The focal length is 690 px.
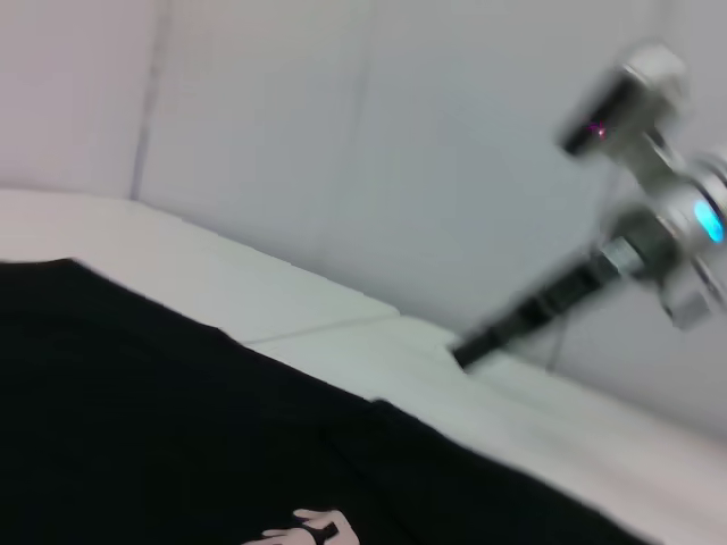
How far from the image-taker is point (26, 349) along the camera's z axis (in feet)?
1.655

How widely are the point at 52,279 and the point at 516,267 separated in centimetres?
55.4

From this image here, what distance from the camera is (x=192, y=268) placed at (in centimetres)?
85.1

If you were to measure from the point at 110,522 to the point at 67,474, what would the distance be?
0.047m

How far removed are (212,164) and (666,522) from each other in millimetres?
825

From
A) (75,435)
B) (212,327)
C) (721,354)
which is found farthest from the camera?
(721,354)

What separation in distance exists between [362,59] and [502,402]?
532 millimetres

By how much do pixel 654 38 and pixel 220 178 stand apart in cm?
64.8

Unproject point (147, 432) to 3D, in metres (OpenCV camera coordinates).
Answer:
(-0.131, 0.097, 0.437)

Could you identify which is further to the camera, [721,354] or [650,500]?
[721,354]

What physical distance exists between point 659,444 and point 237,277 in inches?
20.53

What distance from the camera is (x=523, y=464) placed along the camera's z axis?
0.574 meters

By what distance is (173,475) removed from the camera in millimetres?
398

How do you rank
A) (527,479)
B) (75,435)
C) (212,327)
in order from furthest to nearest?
(212,327) → (527,479) → (75,435)

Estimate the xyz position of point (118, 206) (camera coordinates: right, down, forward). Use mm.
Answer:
(-366, -110, 1076)

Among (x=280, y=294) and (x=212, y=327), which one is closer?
(x=212, y=327)

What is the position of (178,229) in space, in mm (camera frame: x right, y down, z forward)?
(-264, -70, 1036)

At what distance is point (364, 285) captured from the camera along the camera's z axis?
100.8 cm

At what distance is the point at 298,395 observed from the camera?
0.561 m

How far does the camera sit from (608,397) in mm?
860

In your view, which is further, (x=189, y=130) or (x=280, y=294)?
(x=189, y=130)

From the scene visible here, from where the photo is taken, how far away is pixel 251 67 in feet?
3.505

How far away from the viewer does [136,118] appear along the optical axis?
1.137 m
